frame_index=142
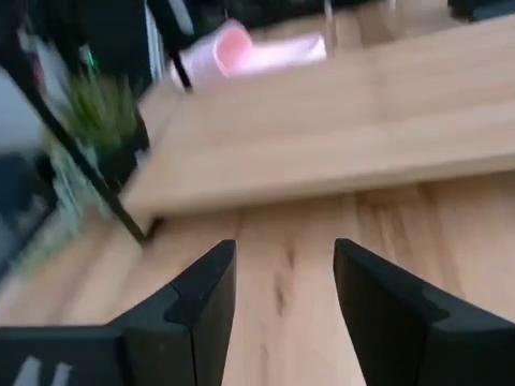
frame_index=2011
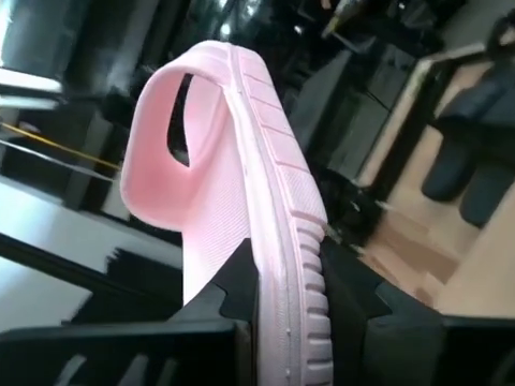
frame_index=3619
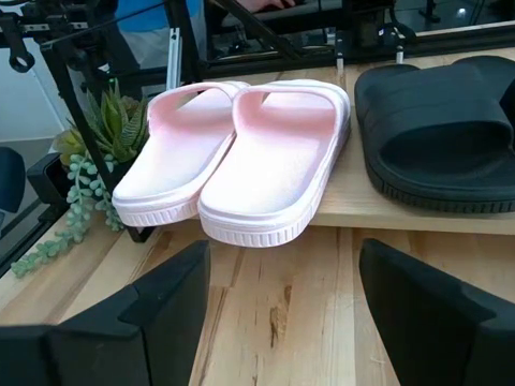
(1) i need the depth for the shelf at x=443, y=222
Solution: 230 millimetres
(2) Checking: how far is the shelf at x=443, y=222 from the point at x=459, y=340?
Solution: 189 millimetres
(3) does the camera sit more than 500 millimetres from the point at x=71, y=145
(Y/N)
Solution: N
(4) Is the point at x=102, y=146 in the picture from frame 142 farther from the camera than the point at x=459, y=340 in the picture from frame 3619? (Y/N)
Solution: Y
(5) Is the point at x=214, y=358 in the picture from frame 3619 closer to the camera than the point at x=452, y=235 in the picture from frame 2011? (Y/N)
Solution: Y
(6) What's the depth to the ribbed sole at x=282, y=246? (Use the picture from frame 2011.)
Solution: 86 millimetres
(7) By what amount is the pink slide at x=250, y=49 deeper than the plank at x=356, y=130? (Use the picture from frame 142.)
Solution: 237 millimetres
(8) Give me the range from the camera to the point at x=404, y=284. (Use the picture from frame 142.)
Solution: 74 millimetres
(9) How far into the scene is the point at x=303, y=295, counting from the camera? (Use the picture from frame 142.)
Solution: 222 millimetres
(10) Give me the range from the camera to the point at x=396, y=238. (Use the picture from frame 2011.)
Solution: 669 millimetres
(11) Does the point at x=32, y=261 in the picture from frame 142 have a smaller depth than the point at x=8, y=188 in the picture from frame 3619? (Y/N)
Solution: Y
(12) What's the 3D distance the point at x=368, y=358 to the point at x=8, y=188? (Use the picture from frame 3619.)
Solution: 1376 millimetres
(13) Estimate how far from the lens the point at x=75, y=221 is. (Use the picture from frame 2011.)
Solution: 3563 millimetres
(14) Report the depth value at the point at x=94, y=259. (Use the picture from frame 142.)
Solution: 306 millimetres
